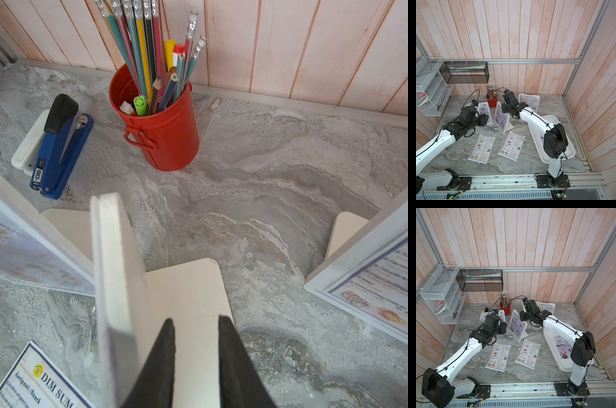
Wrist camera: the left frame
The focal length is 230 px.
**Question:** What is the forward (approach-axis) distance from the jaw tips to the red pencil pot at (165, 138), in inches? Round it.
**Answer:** 9 in.

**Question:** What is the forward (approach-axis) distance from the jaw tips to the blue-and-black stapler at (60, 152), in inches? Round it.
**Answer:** 11 in.

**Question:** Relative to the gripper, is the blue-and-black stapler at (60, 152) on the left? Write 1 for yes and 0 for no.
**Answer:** 1

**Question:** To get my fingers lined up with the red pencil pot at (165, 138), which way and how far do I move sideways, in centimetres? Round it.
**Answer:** 4 cm to the left.

